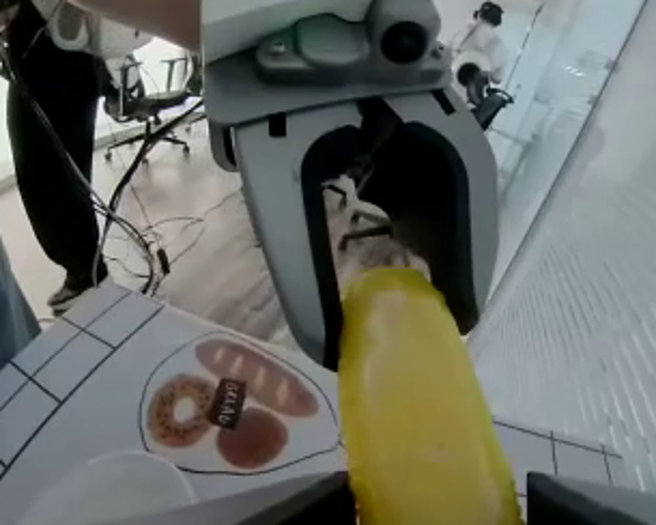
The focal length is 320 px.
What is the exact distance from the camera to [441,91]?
136 mm

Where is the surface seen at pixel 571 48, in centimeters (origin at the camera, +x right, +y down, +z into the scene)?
(91.5, -96.4, 100.9)

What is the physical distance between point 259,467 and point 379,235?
195.0 centimetres

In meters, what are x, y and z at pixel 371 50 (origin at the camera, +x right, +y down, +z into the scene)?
(0.012, -0.081, 0.117)

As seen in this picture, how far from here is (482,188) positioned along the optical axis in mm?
132

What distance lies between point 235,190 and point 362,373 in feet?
8.13

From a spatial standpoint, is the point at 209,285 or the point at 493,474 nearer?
the point at 493,474

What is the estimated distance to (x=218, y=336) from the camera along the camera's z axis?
32.1cm

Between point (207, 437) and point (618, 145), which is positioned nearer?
point (207, 437)

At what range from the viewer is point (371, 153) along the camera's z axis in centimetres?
16.1

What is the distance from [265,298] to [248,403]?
127.1 centimetres

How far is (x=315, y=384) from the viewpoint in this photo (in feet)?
0.92

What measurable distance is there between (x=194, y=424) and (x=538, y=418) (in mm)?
549

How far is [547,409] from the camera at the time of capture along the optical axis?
1.425ft

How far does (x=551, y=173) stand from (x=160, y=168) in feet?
8.94

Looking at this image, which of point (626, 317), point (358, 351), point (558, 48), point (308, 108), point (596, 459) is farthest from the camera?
point (558, 48)

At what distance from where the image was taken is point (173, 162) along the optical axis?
108.81 inches

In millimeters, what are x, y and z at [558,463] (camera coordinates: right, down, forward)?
(198, 182, 204)

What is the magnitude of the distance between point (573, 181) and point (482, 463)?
864 millimetres

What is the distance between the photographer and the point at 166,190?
91.47 inches

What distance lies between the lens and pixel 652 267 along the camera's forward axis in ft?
0.95

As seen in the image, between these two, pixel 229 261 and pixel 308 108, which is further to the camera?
pixel 229 261

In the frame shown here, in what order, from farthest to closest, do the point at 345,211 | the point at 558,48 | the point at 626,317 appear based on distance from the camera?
the point at 345,211 → the point at 558,48 → the point at 626,317
